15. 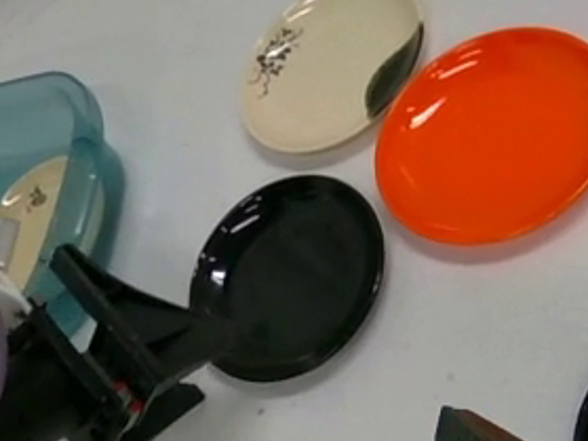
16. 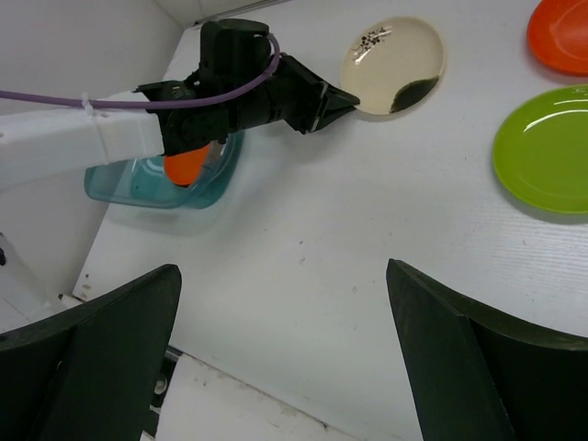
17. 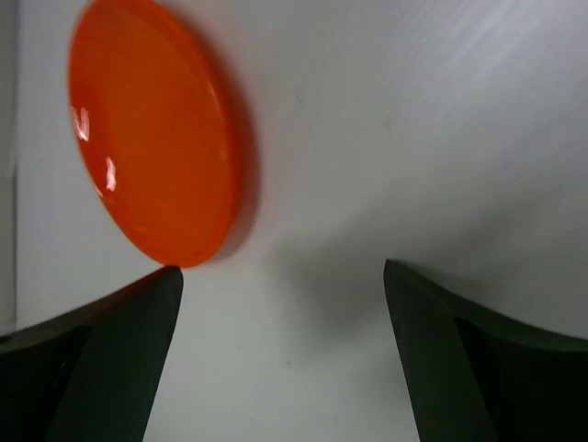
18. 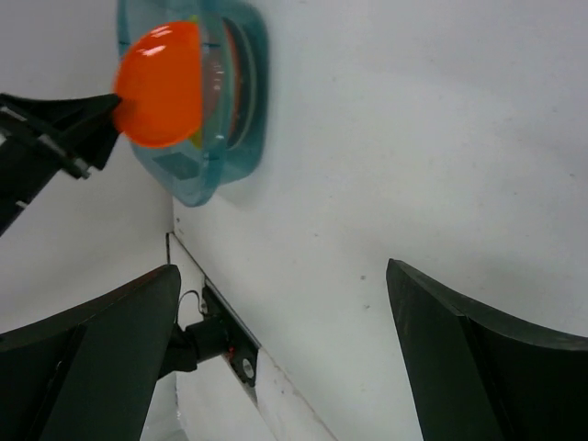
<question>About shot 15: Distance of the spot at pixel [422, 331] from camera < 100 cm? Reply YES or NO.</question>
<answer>YES.</answer>
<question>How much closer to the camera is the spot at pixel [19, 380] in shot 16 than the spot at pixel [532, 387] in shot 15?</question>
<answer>39.3 cm.</answer>
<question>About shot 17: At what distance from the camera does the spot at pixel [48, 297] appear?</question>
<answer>50.1 cm.</answer>
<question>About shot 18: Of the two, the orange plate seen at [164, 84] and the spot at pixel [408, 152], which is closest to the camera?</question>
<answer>The spot at pixel [408, 152].</answer>
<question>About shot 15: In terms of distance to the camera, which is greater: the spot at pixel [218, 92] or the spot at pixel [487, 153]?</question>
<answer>The spot at pixel [218, 92].</answer>
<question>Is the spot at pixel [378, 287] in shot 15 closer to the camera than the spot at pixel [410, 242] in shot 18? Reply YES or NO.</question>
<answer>NO.</answer>
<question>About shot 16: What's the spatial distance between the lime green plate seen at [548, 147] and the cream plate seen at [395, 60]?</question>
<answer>25.5 cm.</answer>
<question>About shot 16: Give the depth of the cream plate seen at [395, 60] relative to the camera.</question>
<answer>54.4 cm.</answer>
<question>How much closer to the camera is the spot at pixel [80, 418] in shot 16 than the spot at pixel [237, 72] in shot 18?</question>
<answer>26.8 cm.</answer>
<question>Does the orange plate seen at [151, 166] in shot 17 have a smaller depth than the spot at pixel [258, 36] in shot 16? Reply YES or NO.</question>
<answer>YES.</answer>
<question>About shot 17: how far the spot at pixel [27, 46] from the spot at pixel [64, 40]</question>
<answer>6.5 cm.</answer>
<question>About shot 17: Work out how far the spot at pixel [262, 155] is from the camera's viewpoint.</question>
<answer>17.2 cm.</answer>
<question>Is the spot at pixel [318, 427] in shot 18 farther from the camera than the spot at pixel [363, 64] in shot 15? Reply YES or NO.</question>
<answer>NO.</answer>
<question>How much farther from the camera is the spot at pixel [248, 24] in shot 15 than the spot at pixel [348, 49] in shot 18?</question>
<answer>43.0 cm.</answer>
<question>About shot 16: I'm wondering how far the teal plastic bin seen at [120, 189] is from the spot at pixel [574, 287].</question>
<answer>79.0 cm.</answer>
